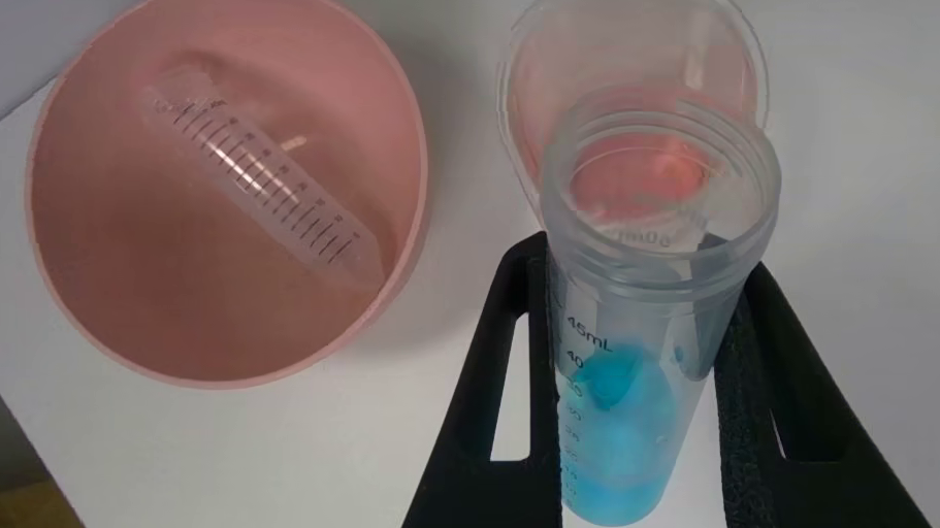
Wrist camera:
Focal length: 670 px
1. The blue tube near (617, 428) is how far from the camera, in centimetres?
12.3 centimetres.
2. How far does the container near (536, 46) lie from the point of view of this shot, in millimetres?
208 millimetres.
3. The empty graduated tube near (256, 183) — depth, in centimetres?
25.7 centimetres.
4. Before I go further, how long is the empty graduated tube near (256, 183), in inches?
4.3 inches.
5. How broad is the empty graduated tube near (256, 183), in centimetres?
2.7 centimetres.
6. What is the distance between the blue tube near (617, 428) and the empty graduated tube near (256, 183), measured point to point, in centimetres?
19.8 centimetres.
